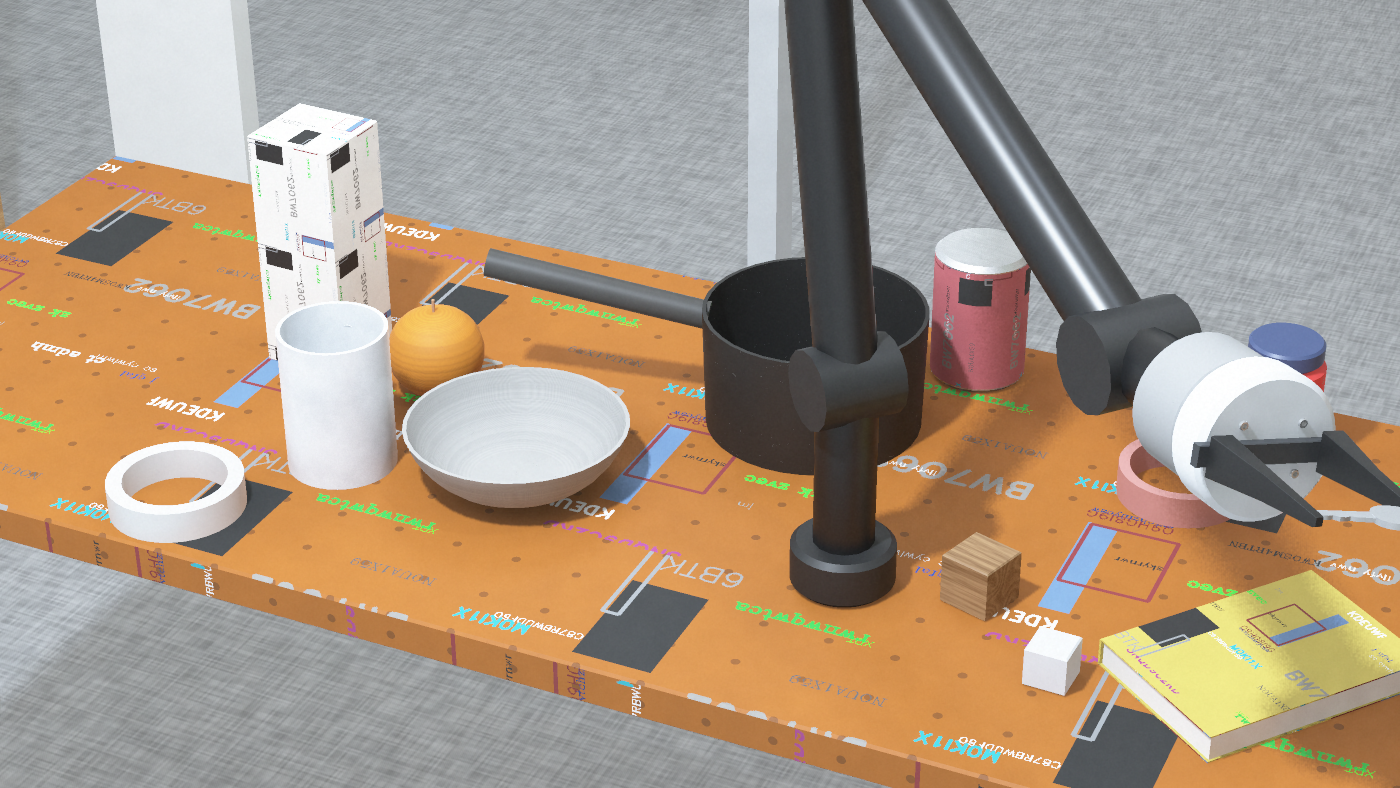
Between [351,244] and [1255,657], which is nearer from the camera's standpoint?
[1255,657]

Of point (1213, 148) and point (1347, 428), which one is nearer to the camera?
point (1347, 428)

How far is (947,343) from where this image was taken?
79.55 inches

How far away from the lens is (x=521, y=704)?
115.23 inches

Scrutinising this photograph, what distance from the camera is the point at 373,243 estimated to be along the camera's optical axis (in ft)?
6.712

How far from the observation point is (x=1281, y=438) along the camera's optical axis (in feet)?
4.282

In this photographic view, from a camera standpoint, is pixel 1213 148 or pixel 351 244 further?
pixel 1213 148

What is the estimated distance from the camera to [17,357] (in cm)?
208.8

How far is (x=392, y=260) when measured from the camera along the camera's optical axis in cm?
223.1

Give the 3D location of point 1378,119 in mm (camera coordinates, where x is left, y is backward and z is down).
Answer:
(-1110, -4281, -449)

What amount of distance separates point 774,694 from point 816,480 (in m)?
0.154

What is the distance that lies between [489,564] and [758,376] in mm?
241

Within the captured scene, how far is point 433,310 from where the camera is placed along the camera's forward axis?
2005mm

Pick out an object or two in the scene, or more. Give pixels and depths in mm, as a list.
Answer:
- block [1052,660]: 1686 mm
- book [1256,664]: 1691 mm

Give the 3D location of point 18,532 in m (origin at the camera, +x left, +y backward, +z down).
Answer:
(0.495, -1.902, 0.101)

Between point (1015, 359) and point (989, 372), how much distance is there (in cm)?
2.4

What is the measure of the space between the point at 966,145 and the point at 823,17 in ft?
0.598

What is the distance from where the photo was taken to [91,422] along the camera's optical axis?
2.000 metres
